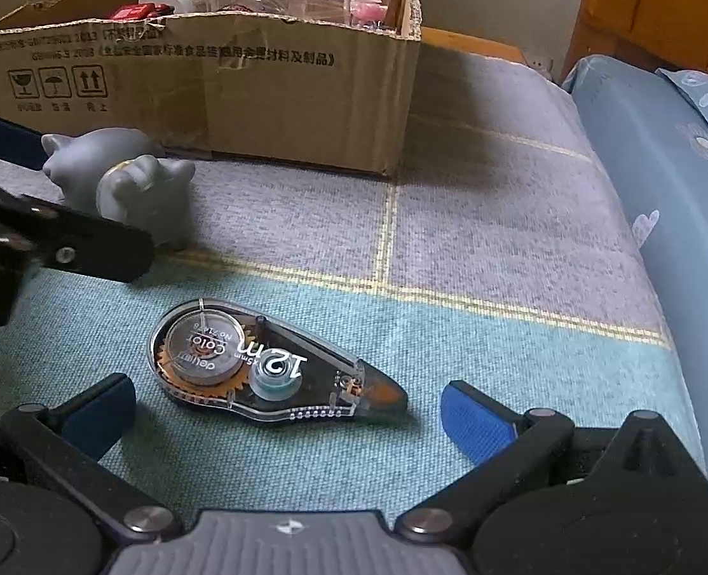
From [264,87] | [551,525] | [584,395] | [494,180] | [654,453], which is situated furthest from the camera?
[494,180]

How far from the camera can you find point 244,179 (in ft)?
0.74

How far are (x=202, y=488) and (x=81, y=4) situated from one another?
0.35 metres

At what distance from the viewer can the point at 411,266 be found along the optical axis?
0.655 ft

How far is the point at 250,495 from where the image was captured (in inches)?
5.03

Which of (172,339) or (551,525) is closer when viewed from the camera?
(551,525)

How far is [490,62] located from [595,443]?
393mm

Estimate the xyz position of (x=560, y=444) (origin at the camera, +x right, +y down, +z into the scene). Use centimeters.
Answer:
(4.1, 3.1, 8.3)

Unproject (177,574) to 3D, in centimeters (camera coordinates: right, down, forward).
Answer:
(-1.9, 3.4, 4.5)

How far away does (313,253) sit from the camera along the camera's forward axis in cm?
19.8

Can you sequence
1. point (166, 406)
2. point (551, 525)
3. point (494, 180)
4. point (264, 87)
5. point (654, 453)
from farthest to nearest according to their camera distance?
point (494, 180)
point (264, 87)
point (166, 406)
point (654, 453)
point (551, 525)

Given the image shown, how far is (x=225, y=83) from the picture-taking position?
0.661ft

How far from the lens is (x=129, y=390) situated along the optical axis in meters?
0.12

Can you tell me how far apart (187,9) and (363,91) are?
0.20 meters

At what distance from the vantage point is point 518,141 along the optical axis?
0.952ft

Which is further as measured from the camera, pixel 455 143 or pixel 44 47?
pixel 455 143

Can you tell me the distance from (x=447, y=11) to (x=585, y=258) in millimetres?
1113

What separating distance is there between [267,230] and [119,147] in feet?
0.24

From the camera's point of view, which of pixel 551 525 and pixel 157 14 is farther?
pixel 157 14

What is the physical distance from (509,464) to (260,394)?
88 millimetres

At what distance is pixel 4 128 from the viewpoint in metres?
0.16

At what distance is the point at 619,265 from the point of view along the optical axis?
0.721 feet

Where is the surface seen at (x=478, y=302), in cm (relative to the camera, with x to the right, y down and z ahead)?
(5.2, 0.6, 19.1)
